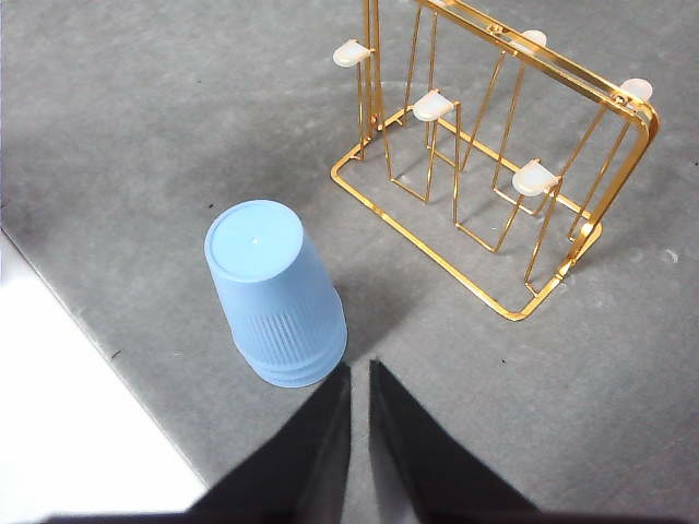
Q1. how much further is the spot at (212, 18) than the spot at (413, 318) from the cam
Answer in cm.
A1. 21.8cm.

Q2. camera distance: the spot at (317, 183) less than the spot at (256, 204)? Yes or no?
A2. No.

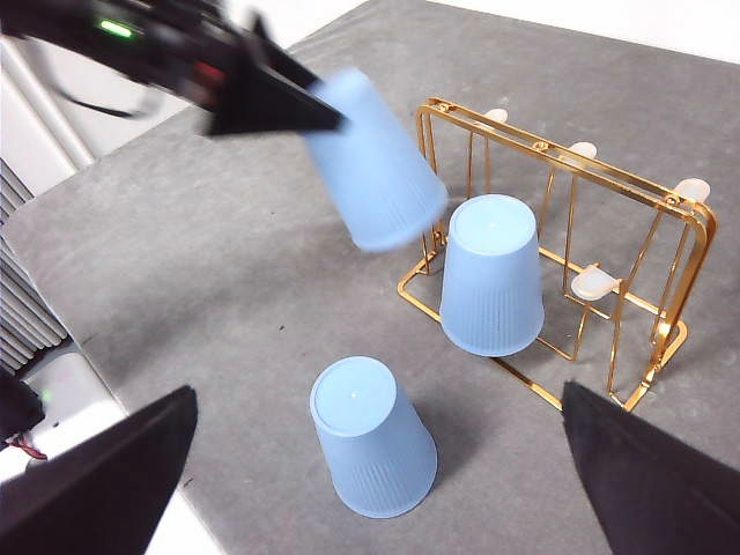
Q3. camera distance: the spot at (75, 304) less than the spot at (392, 126)? Yes or no?
A3. No.

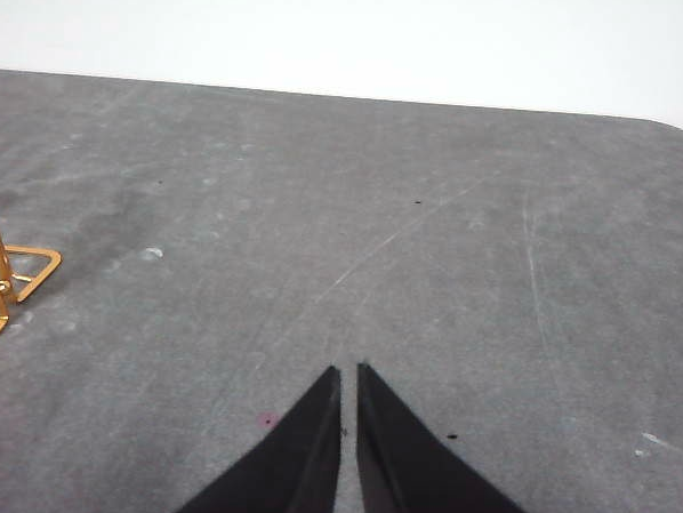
Q4. camera distance: the spot at (22, 207) less than the spot at (571, 349)? Yes or no?
A4. No.

